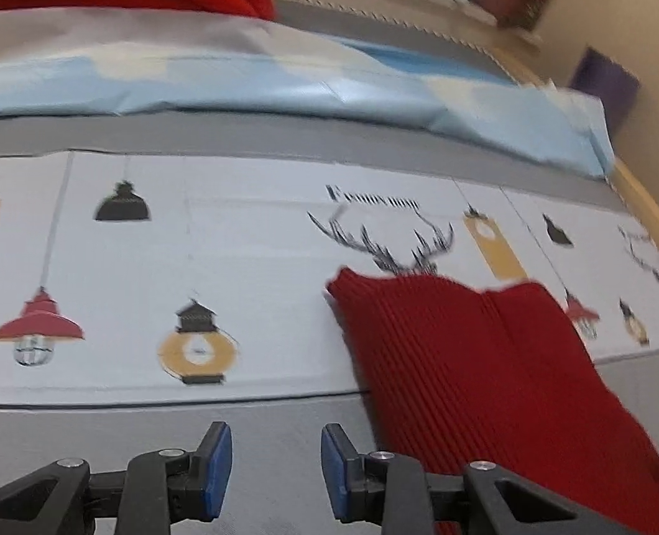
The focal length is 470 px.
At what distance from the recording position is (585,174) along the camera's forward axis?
3.044ft

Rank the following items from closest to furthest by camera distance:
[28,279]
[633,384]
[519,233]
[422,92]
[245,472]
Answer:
[245,472]
[28,279]
[633,384]
[519,233]
[422,92]

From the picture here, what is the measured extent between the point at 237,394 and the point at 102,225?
0.748 ft

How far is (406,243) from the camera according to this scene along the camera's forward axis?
54.7 cm

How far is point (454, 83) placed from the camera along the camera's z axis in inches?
36.36

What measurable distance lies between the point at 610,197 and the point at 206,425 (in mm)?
980

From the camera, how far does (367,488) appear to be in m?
0.097

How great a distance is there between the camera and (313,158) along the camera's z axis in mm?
613

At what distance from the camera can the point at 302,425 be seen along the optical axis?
350 mm

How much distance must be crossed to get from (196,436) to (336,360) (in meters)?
0.141

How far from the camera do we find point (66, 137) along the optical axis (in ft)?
1.680

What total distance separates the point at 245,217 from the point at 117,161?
6.93 inches

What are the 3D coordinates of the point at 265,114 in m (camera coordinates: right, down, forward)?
(-0.090, -0.230, 0.664)

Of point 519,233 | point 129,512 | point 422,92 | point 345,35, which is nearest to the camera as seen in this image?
point 129,512

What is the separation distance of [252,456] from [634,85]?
5.148ft

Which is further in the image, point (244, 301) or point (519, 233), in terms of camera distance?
point (519, 233)

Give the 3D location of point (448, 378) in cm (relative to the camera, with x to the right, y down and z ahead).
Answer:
(9.7, 8.7, 35.8)

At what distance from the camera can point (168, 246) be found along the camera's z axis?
0.437 m

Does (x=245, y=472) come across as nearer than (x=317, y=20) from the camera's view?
Yes

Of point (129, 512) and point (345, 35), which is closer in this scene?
point (129, 512)

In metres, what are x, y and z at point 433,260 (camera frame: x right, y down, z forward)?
(0.122, -0.010, 0.540)

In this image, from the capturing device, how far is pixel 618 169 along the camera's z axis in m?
0.946

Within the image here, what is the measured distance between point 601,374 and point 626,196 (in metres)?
0.628
